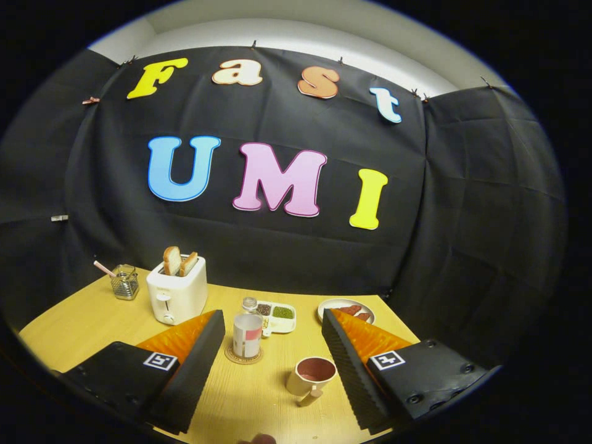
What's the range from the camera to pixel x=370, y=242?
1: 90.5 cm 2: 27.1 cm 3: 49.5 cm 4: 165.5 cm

1

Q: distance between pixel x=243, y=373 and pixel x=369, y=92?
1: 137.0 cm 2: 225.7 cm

1

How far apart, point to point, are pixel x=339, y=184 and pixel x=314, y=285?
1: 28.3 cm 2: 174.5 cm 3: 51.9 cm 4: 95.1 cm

3

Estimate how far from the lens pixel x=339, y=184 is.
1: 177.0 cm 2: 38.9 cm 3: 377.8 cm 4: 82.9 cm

4

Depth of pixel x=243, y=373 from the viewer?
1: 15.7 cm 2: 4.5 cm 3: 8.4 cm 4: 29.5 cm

4

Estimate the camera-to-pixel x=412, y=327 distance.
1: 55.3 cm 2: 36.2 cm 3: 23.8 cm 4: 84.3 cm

4

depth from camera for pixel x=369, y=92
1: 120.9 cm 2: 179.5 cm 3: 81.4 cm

3

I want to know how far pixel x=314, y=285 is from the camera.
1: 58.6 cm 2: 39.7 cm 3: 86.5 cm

3

